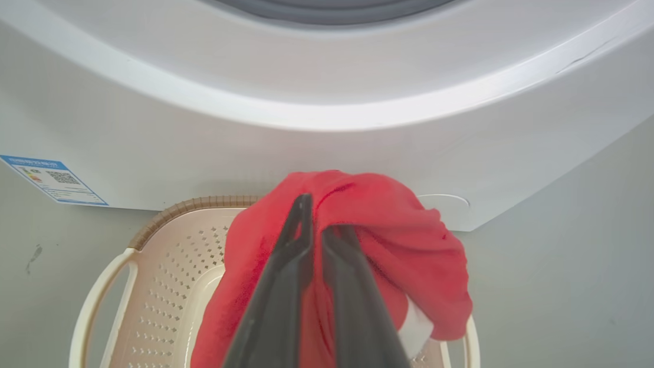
farther from viewpoint pixel (284, 106) vs pixel (156, 267) - pixel (156, 267)
pixel (436, 40) range from camera - 0.200 m
pixel (39, 345) observed depth - 0.321 m
pixel (163, 141) / pixel (284, 106) distance - 0.119 m
pixel (107, 140) camera range - 0.264 m
lens-to-pixel (224, 168) distance - 0.302 m
pixel (163, 141) range from camera - 0.264 m
